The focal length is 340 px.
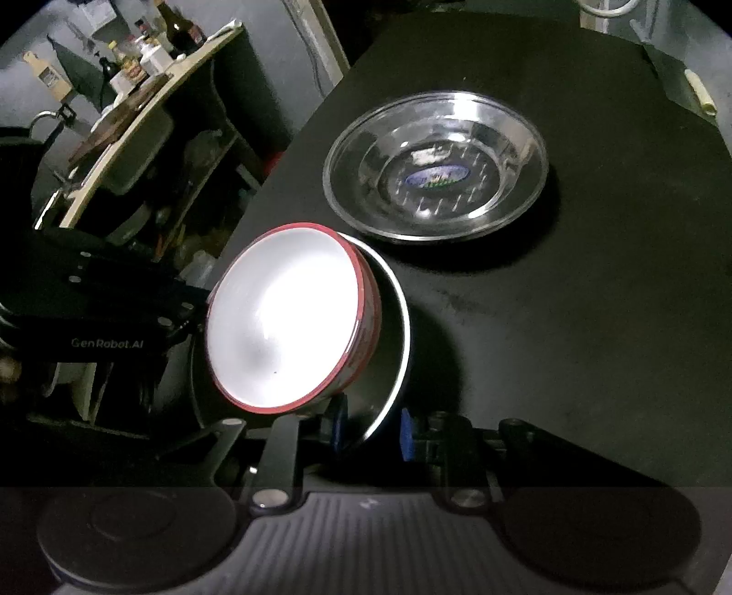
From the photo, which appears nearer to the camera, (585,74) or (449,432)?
(449,432)

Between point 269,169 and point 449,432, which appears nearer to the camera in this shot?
point 449,432

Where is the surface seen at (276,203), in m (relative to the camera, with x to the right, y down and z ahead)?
(-0.084, -0.100, 0.280)

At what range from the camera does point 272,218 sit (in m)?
0.274

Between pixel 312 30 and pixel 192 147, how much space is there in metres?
0.580

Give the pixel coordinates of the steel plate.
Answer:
(398, 330)

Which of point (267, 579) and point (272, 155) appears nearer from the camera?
point (267, 579)

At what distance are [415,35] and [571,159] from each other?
1.050ft

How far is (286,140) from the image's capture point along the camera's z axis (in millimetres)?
1185

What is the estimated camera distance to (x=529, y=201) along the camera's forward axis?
17.9cm

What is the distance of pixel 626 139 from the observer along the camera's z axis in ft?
0.706

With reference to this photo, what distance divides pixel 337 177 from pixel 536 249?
14.8 centimetres

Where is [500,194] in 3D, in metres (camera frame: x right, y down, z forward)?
(0.087, -0.083, 0.208)

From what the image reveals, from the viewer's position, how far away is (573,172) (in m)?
0.217

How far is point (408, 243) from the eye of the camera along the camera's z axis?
19.8 centimetres

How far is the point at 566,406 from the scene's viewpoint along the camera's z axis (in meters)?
0.165

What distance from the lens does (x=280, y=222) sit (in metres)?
0.270

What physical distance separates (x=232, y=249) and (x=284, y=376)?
0.186 meters
